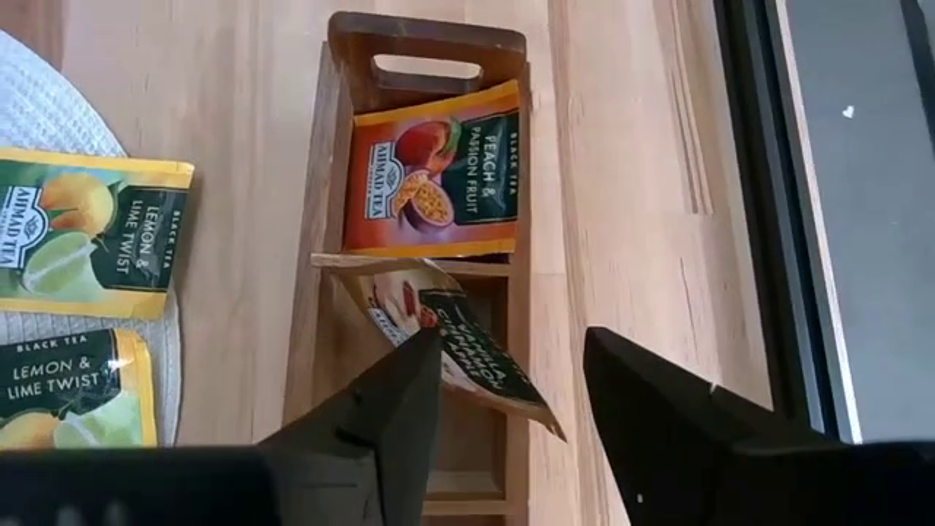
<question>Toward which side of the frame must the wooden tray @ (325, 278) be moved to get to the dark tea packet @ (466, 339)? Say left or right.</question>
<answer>right</answer>
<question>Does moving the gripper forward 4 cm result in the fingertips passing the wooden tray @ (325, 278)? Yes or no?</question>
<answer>no</answer>
